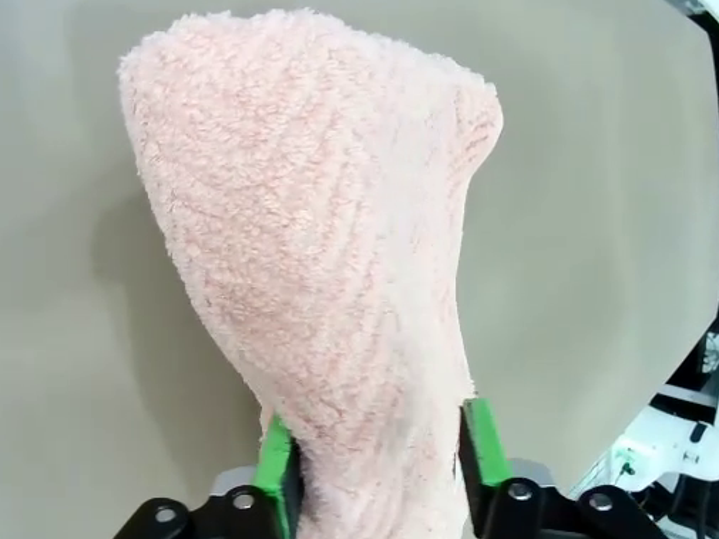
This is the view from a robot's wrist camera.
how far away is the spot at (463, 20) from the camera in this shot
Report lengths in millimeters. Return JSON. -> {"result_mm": 329}
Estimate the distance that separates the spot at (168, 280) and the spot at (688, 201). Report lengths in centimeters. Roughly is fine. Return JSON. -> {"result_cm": 78}
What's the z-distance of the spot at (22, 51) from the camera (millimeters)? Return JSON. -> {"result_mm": 169}
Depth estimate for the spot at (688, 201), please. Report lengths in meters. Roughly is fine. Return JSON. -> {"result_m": 0.70}
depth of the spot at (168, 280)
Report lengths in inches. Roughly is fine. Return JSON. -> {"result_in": 9}
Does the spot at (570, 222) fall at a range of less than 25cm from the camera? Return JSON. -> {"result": false}
